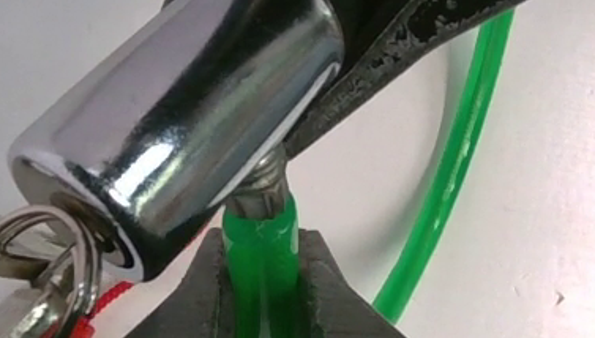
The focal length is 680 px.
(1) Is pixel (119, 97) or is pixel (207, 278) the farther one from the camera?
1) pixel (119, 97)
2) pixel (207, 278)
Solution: 2
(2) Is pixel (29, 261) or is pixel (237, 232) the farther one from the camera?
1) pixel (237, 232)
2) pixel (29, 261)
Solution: 1
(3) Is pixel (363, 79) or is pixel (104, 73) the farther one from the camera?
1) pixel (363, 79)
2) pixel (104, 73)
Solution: 1
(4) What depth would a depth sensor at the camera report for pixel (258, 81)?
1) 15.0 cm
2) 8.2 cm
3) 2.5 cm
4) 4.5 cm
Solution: 2
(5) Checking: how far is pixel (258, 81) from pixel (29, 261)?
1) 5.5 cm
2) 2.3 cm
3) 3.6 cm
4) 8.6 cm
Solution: 3
